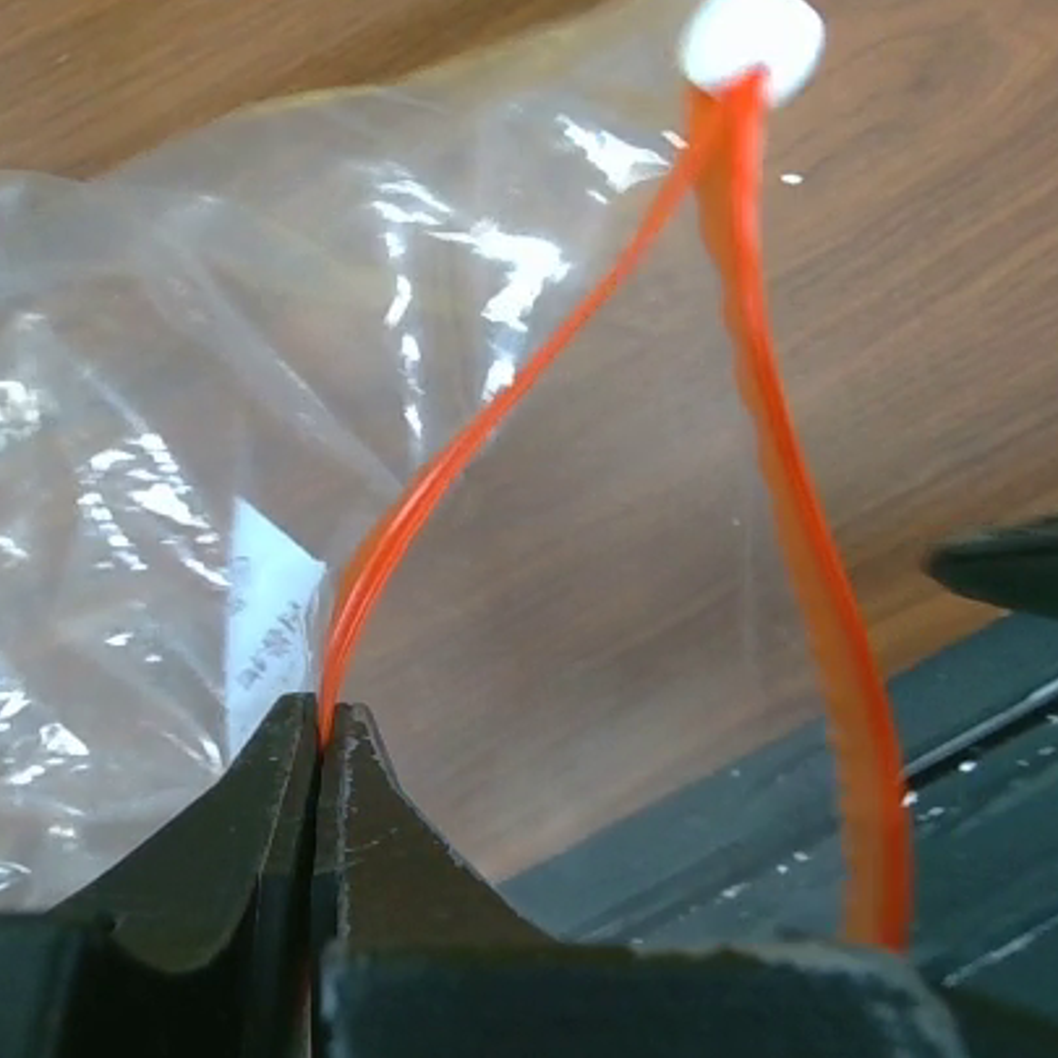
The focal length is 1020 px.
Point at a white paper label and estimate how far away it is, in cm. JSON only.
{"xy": [275, 573], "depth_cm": 31.7}
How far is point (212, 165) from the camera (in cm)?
31.0
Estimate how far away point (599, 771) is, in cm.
33.0
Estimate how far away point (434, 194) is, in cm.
31.5
